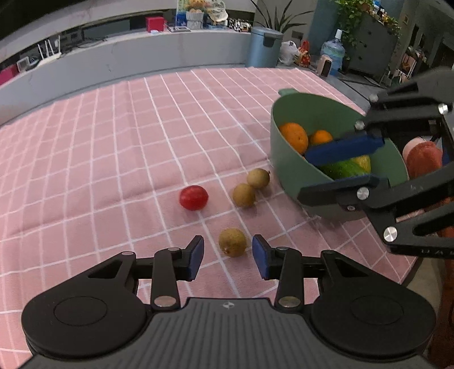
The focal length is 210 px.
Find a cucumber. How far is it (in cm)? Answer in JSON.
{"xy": [340, 169], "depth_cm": 19.5}
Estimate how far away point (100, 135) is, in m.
0.280
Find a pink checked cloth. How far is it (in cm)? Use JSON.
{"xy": [113, 170], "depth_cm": 24.1}
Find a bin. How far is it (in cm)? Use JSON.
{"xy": [264, 47], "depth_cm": 126.8}
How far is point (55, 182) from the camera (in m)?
0.215
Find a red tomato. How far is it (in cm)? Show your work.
Location: (193, 198)
Edge pixels: (178, 198), (208, 198)
Apparent size = 208 - 178 = 30 px
Physical size: about 3.1 cm
Distance = focal length * physical size / apparent size = 210 * 3.1 / 30 = 21.7 cm
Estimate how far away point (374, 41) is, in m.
1.774
